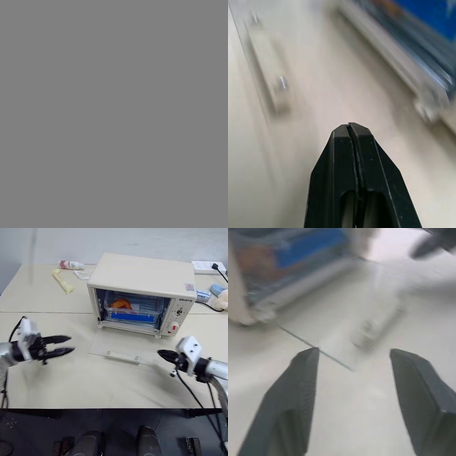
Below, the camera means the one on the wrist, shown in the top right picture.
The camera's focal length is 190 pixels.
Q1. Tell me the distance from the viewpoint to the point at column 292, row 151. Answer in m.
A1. about 0.148 m

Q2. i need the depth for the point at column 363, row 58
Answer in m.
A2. about 0.242 m

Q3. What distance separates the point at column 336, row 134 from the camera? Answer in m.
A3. about 0.076 m

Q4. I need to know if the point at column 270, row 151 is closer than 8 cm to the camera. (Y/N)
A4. N

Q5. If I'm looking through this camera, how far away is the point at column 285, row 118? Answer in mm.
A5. about 166 mm

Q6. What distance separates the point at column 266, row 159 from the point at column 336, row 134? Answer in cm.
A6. about 9.1 cm

